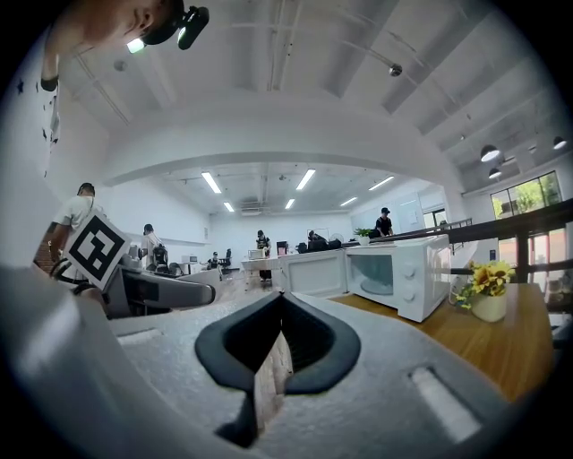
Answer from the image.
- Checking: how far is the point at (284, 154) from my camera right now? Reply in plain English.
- It's about 5.3 feet away.
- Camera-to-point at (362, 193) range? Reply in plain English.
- 17.1 feet from the camera.
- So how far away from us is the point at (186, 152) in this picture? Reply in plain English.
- It's 4.5 feet away.
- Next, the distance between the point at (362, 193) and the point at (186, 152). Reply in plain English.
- Straight line: 19.6 feet.
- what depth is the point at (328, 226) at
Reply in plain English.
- The point at (328, 226) sits about 18.8 feet away.
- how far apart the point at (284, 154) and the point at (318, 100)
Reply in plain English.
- Somewhere around 4.5 feet.
